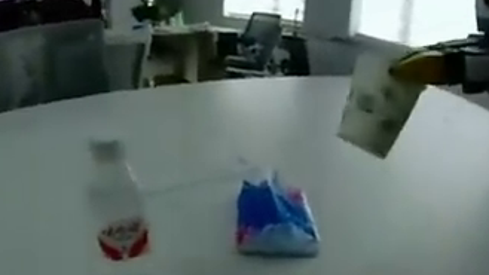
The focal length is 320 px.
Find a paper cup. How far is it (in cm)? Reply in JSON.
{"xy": [379, 104], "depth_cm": 25.2}
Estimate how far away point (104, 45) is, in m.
1.004
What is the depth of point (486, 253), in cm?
34.4
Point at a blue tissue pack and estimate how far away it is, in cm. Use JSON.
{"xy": [274, 216], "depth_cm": 39.6}
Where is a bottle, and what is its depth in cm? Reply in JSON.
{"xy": [115, 191], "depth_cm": 25.7}
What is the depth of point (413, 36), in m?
2.222
